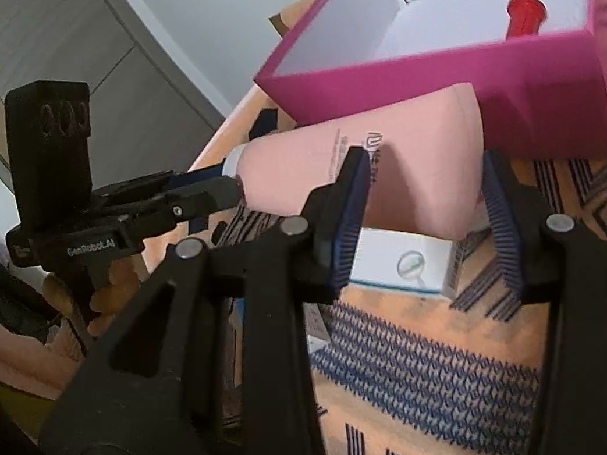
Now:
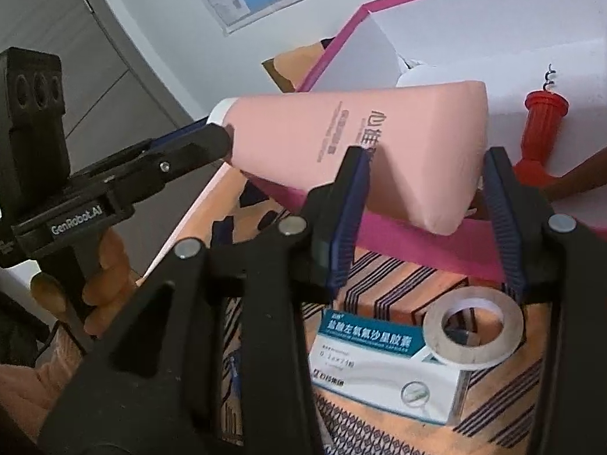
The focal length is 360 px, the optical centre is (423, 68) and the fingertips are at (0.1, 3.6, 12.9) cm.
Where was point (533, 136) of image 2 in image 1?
[514, 32]
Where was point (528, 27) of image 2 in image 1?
out of view
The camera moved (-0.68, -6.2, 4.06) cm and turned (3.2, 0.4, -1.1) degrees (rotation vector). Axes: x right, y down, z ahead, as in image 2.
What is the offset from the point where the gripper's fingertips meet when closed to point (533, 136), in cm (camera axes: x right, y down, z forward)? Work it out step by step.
In image 1: (514, 32)
Lens distortion: small
Without the rotation = (514, 32) rotated by (-3.2, -0.4, 1.1) degrees = (511, 54)
Disparity in y = 54 - 136 = -82 px
Pixels from centre = 54 - 68 = -14 px
Depth = (focal length * move down - pixels from centre * move ahead) / disparity = (360 * (-6.2) - (-14) * 4.06) / (-82) = (-2232 - (-56.84)) / (-82) = -2175.16 / (-82) = 26.5 cm
Right of the camera ~ 8.5 cm
Down from the camera ~ 5.2 cm
From the fingertips = (right, down, depth) - fingertips = (8.5, 5.2, 26.5) - (0.1, 3.6, 12.9) = (8.4, 1.6, 13.6) cm
If I closed now, would that point be between the fingertips? no
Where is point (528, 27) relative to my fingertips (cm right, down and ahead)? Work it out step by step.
In image 1: out of view, so can't triangulate
Depth ~ 34.7 cm
Right of the camera ~ 10.4 cm
Down from the camera ~ -4.1 cm
From the fingertips = (right, down, depth) - fingertips = (10.4, -4.1, 34.7) - (0.1, 3.6, 12.9) = (10.3, -7.7, 21.8) cm
If I closed now, would that point be between the fingertips? no
